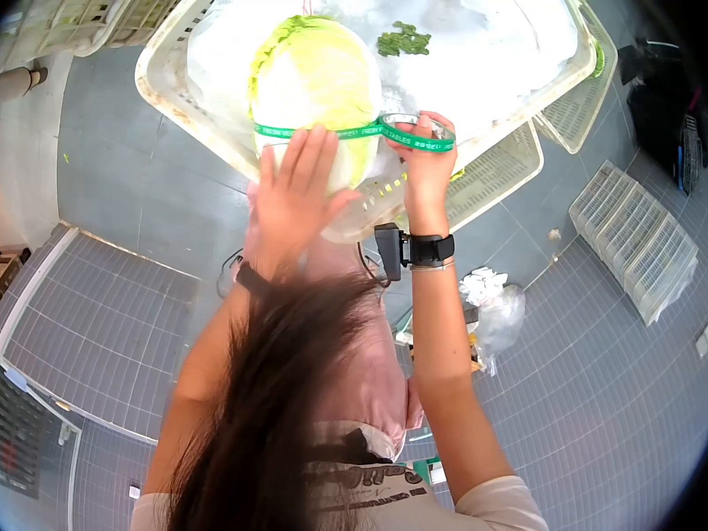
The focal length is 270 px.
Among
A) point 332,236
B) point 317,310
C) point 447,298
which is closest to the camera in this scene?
point 317,310

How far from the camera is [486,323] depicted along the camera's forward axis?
171.6 cm

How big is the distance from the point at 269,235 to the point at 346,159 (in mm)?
128

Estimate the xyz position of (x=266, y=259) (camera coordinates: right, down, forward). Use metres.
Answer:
(-0.112, -0.007, 0.338)

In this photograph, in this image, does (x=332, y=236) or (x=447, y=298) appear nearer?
(x=447, y=298)

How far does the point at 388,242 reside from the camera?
0.33 metres

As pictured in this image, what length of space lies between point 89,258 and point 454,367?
1563 millimetres

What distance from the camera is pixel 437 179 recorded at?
29.1 centimetres

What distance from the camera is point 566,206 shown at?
1.33m

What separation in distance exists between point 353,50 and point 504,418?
7.423 ft

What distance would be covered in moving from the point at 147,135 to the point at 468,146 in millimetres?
1137

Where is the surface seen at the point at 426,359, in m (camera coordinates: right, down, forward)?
(0.091, 0.115, 0.315)

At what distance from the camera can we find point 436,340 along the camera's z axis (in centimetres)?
31.0

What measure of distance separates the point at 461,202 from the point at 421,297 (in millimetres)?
698

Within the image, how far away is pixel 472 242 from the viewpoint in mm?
1430

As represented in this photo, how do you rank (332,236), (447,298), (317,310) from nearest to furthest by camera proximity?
1. (317,310)
2. (447,298)
3. (332,236)

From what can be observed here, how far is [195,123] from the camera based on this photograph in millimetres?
258

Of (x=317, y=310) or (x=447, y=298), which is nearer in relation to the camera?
(x=317, y=310)

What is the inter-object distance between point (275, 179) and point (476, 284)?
5.274 feet

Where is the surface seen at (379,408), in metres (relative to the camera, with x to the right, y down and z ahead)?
(0.044, 0.223, 0.386)

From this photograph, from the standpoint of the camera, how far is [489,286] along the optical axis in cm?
166.7

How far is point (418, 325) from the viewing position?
12.98 inches
